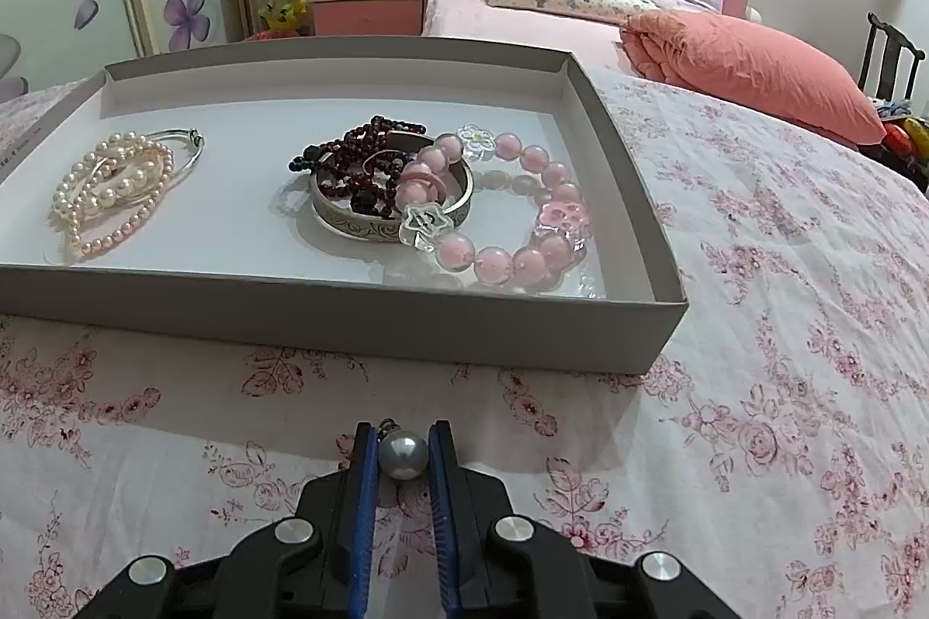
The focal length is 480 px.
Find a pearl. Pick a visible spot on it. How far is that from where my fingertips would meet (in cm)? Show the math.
Where the fingertips would meet: pixel (407, 450), depth ≈ 12.9 cm
Pearl: pixel (402, 451), depth ≈ 11.8 cm
Ahead = object depth - fingertip depth = 11.8 - 12.9 = -1.1 cm
Right of the fingertips ≈ -0.1 cm
Down from the fingertips ≈ -0.3 cm
Straight-line distance = √(ahead² + right² + down²) = √((-1.1)² + (-0.1)² + (-0.3)²) = 1.1 cm
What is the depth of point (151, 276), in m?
0.125
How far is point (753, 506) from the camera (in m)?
0.110
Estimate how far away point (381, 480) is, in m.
0.123
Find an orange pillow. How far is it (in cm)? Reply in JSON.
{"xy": [729, 58], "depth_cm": 78.2}
